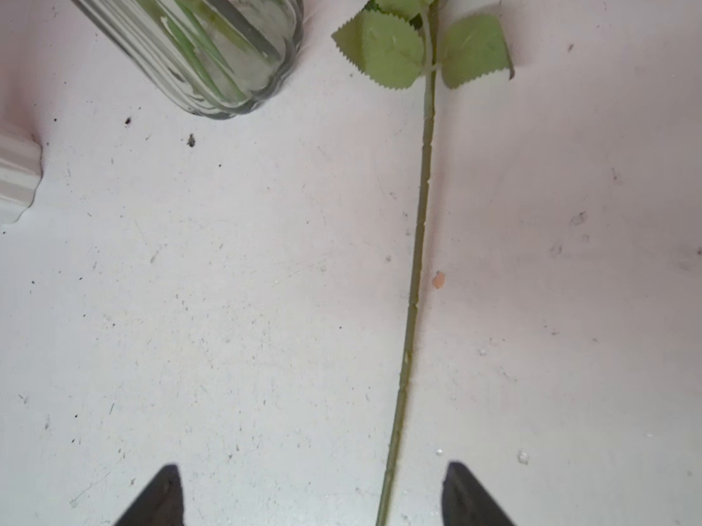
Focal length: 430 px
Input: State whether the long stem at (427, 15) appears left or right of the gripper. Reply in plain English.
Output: Looks like right.
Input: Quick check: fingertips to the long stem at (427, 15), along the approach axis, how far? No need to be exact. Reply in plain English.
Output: About 6 inches along the axis.
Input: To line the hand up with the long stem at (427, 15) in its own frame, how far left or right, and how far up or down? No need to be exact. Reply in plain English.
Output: Shift 2 inches right and 3 inches up.
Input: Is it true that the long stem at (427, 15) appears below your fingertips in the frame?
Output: No.
